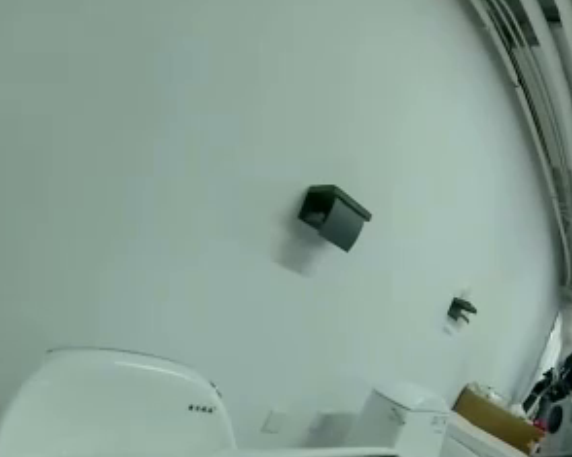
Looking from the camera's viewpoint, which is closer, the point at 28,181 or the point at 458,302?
the point at 28,181

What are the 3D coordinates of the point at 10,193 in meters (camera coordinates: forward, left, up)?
(0.467, 0.541, 0.115)

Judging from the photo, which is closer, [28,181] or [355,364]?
[28,181]

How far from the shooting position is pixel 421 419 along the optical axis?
2.792ft

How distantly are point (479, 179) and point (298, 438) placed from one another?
5.138ft

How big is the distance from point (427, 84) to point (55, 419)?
1.541 m

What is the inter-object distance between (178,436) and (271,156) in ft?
2.278

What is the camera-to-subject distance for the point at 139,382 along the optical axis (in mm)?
364

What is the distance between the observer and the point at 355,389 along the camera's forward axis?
1.100m

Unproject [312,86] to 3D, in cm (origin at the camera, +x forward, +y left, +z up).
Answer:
(87.5, -8.0, 41.0)

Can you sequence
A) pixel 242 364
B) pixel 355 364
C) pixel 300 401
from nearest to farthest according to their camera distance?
pixel 242 364 → pixel 300 401 → pixel 355 364

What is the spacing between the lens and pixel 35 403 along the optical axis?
253mm

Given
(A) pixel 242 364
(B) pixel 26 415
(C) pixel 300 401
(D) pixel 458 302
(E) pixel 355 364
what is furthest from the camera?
(D) pixel 458 302

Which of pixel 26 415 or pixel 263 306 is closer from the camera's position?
pixel 26 415

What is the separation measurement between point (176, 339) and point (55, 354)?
0.378 meters

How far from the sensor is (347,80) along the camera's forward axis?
95.0cm

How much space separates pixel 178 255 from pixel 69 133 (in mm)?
363

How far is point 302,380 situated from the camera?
92.6 centimetres

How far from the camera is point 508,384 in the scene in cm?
285.5

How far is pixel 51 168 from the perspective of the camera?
0.516m

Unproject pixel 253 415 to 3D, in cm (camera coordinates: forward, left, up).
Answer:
(81.9, 9.2, -60.1)

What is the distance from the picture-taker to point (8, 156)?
0.464m

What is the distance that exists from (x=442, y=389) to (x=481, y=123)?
1578 millimetres
